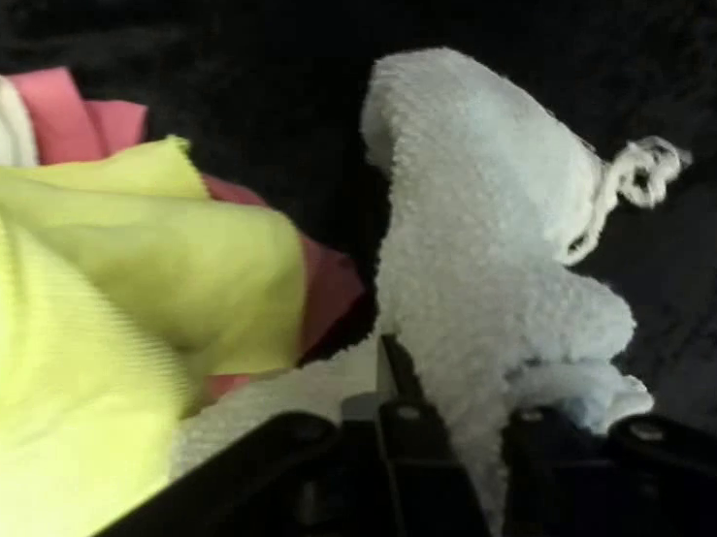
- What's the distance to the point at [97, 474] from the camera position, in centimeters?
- 23.7cm
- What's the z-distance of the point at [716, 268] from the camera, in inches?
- 16.8in
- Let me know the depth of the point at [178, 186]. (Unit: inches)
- 11.3in
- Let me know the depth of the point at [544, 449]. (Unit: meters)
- 0.118m
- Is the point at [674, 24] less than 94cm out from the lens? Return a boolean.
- true
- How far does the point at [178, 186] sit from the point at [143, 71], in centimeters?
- 9.5cm
